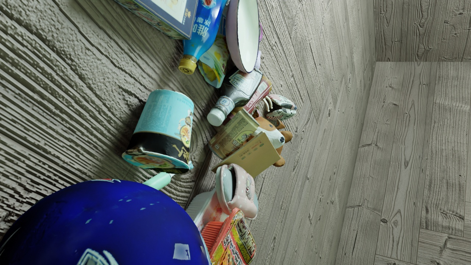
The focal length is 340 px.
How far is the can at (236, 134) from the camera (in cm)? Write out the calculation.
Endpoints: (252, 116), (215, 154)
True size ≈ 12.0 cm
Size in pixels = √((252 − 215)² + (154 − 116)²) = 53 px
Distance from the camera = focal length × true size / size in pixels = 340 × 12.0 / 53 = 77.0 cm
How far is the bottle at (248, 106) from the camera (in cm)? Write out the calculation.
Endpoints: (267, 77), (224, 125)
True size ≈ 16.1 cm
Size in pixels = √((267 − 224)² + (125 − 77)²) = 64 px
Distance from the camera = focal length × true size / size in pixels = 340 × 16.1 / 64 = 85.5 cm
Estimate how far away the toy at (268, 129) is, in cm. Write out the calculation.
Endpoints: (244, 143), (285, 162)
True size ≈ 12.6 cm
Size in pixels = √((285 − 244)² + (162 − 143)²) = 45 px
Distance from the camera = focal length × true size / size in pixels = 340 × 12.6 / 45 = 95.2 cm
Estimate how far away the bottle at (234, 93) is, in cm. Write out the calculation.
Endpoints: (260, 71), (210, 124)
True size ≈ 16.8 cm
Size in pixels = √((260 − 210)² + (124 − 71)²) = 73 px
Distance from the camera = focal length × true size / size in pixels = 340 × 16.8 / 73 = 78.2 cm
